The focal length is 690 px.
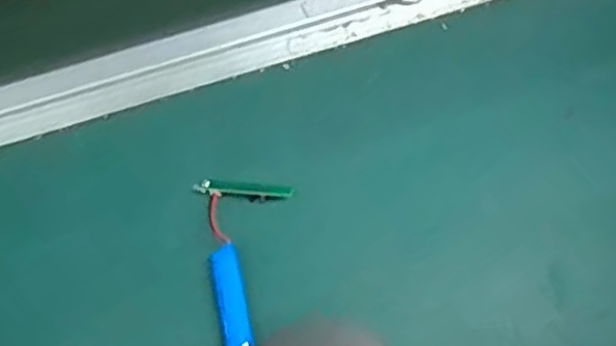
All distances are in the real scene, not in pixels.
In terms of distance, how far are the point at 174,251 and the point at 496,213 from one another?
8.58 inches

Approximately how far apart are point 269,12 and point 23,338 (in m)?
0.283

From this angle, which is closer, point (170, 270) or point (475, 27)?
point (170, 270)

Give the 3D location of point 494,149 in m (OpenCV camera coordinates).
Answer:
(0.128, -0.016, 0.480)

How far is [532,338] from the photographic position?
1.454 feet

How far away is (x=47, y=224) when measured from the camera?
46.1 centimetres

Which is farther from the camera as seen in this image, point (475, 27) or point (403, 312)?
point (475, 27)

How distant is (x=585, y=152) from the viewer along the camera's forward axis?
0.483 metres

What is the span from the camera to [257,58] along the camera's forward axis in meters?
0.502

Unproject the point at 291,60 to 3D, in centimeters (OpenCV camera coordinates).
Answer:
(-1.2, -8.1, 50.2)

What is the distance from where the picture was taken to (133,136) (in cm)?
48.1

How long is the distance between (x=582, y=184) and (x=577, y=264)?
0.183 feet

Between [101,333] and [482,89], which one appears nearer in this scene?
[101,333]

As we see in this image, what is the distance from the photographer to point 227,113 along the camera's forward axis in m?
0.490

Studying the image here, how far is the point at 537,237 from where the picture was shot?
46.2 cm

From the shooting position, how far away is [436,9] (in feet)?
1.678

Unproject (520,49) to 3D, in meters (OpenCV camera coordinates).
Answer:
(0.151, -0.088, 0.500)

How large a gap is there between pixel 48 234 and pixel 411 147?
25.3 centimetres

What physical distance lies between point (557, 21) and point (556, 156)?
0.334ft

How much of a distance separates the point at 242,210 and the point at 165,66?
0.414ft

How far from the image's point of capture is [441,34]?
0.504 metres
